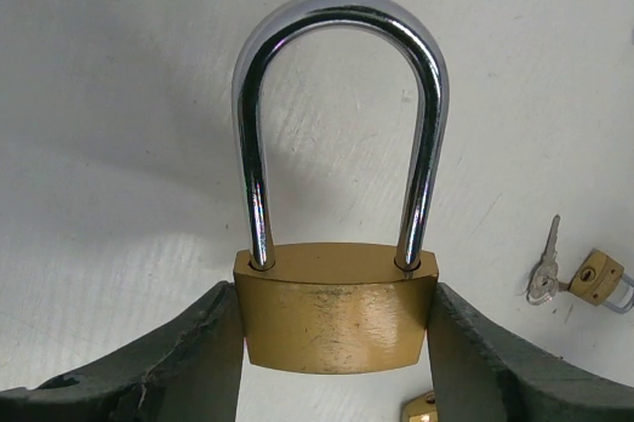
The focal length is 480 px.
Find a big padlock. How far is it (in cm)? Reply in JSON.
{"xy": [326, 307], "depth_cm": 12.6}
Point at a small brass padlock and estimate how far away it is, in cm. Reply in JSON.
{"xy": [600, 274], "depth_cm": 27.8}
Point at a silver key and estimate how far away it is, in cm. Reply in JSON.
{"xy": [544, 283], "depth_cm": 27.6}
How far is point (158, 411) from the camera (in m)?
0.07
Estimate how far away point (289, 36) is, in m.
0.09
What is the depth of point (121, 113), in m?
0.14
